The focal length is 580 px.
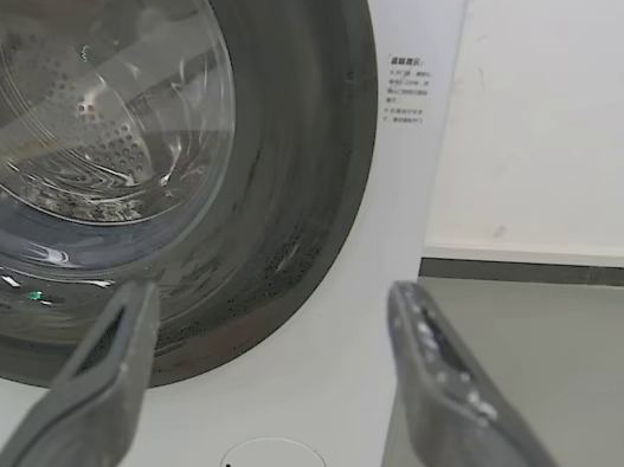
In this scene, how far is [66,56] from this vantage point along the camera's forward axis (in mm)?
460

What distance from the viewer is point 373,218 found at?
0.48 metres

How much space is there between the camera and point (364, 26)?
0.36 metres

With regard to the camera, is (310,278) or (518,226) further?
(518,226)

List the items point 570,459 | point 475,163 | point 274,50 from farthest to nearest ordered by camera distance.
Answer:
point 475,163 > point 570,459 > point 274,50

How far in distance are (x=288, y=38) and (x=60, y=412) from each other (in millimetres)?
338

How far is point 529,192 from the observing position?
3.691 feet

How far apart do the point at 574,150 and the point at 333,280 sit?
2.483ft

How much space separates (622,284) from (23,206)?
1.14 metres

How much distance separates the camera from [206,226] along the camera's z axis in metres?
0.46

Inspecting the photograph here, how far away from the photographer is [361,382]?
22.34 inches

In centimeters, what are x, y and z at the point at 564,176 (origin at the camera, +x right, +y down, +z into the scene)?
(45.7, -10.3, 111.2)

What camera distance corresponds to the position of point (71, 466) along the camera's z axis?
74mm

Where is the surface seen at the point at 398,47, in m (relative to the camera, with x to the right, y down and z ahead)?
(0.060, -0.132, 0.426)

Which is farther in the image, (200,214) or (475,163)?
(475,163)

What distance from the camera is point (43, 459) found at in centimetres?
7.1

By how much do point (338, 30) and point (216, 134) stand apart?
135 mm

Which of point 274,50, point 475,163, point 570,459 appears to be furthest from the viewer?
point 475,163

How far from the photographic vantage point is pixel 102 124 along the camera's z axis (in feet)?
1.60

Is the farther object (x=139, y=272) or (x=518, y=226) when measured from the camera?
(x=518, y=226)

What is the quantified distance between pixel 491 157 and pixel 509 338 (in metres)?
0.33

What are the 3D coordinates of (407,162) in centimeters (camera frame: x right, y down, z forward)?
(7.3, -5.5, 46.3)

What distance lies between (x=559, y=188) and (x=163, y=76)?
34.41 inches
